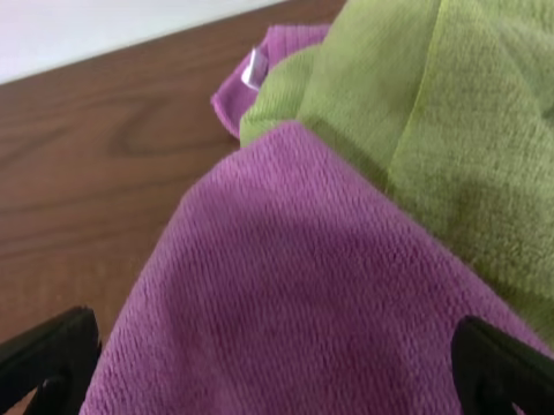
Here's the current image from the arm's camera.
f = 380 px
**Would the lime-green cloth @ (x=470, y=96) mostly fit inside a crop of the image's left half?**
no

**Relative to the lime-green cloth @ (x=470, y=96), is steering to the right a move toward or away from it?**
toward

